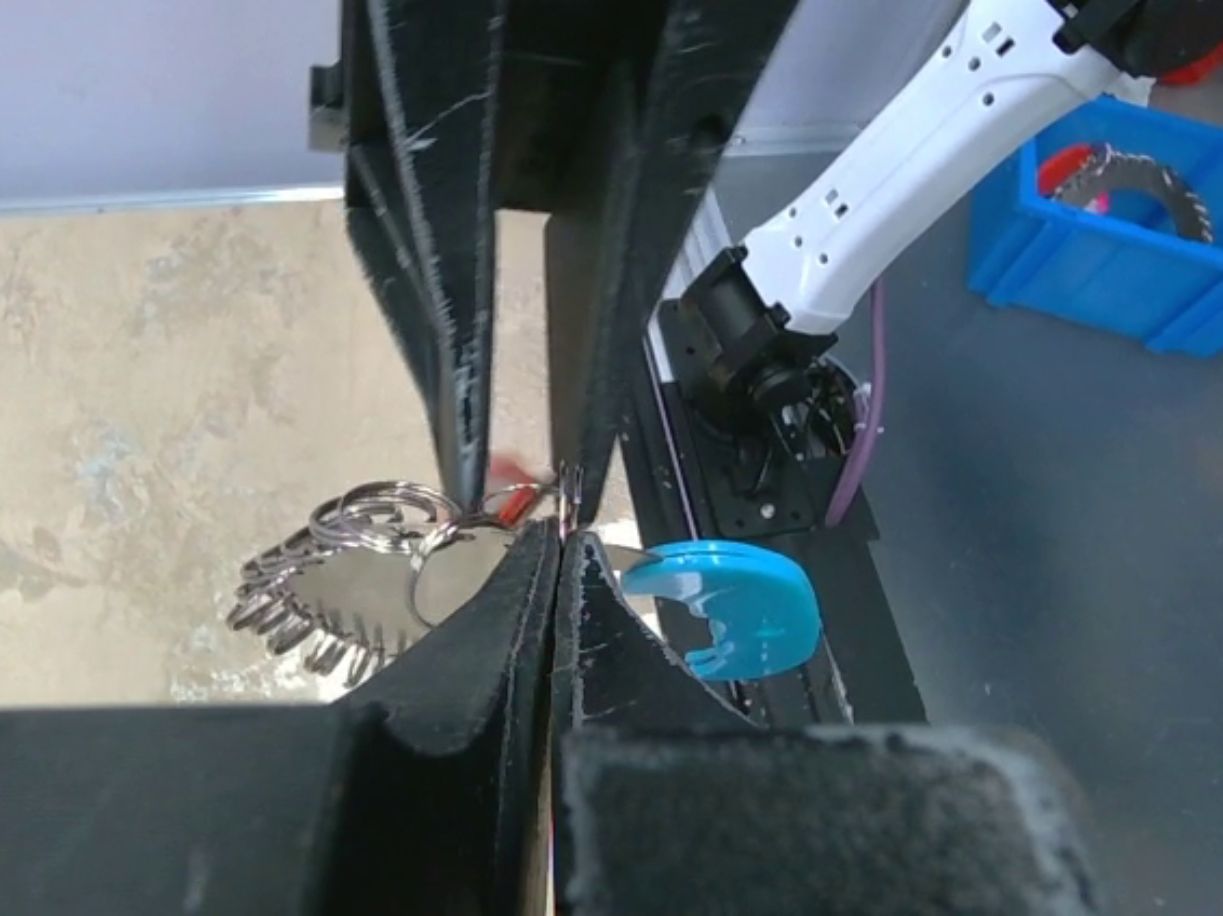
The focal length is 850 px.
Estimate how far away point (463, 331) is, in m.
0.148
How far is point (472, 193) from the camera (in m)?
0.140
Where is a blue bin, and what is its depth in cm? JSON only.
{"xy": [1116, 268], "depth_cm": 63.6}
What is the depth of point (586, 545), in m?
0.130
